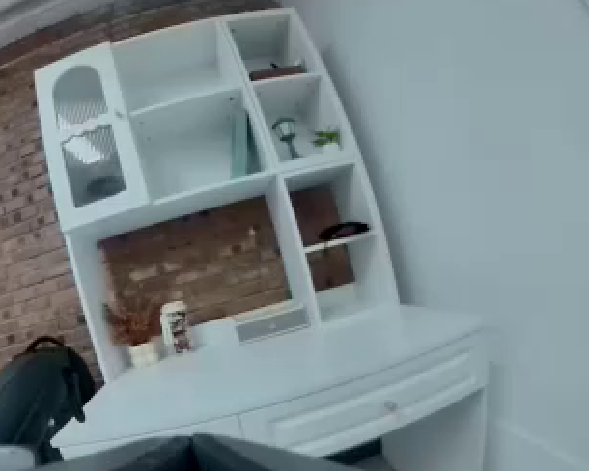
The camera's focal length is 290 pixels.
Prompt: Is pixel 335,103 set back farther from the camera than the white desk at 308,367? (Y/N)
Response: Y

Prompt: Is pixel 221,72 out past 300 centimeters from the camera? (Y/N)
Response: N

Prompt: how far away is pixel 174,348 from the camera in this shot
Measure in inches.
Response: 35.3 inches

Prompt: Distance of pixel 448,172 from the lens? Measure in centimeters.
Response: 78.8 centimeters

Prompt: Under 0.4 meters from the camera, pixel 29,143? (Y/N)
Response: N

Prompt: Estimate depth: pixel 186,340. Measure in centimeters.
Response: 89.4 centimeters

